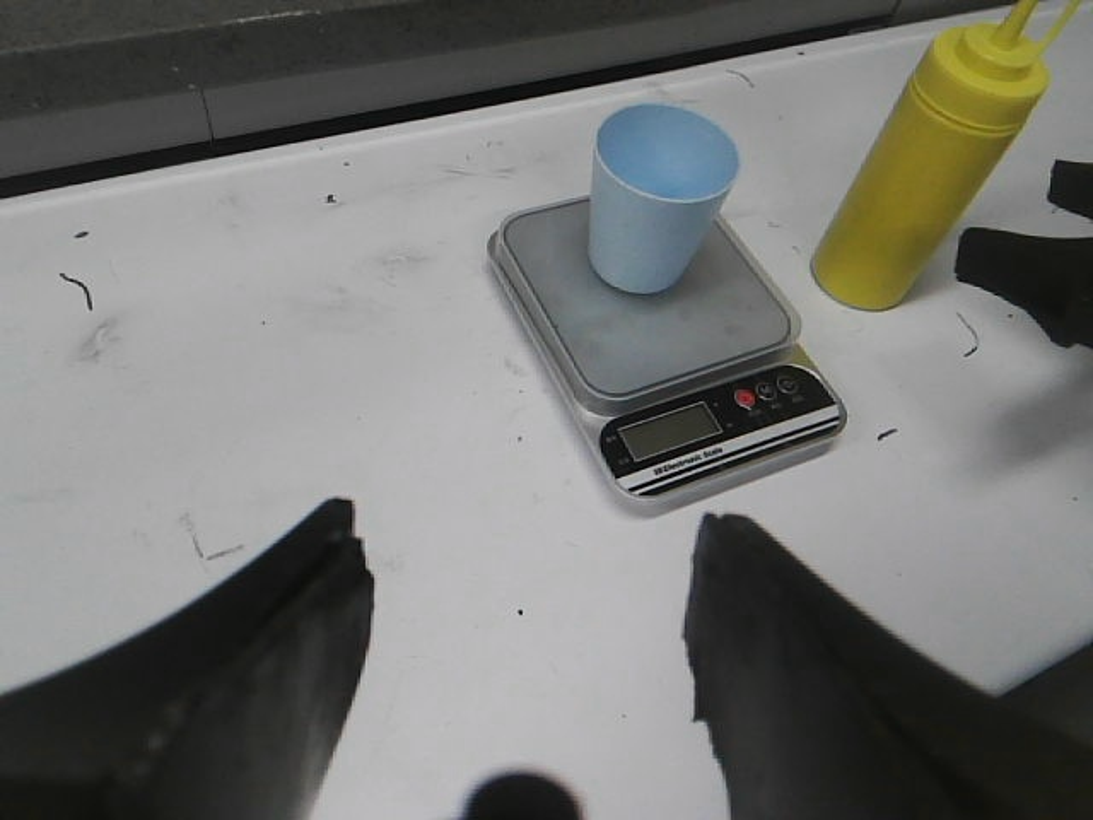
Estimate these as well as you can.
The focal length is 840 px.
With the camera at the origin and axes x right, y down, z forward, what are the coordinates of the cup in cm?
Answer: (6.5, -11.3, 45.8)
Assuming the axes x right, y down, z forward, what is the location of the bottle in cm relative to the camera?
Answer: (21.7, -14.9, 42.5)
